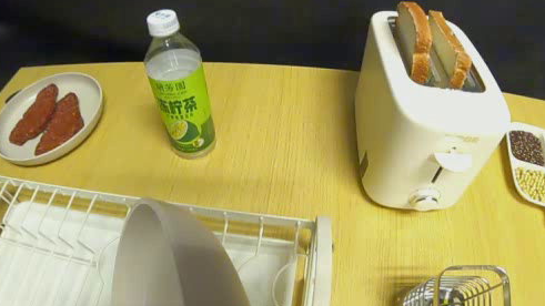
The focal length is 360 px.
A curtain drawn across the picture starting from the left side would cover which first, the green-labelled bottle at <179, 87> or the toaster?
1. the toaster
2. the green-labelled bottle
2
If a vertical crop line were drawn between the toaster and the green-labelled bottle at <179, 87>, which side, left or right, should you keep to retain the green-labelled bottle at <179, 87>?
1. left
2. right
1
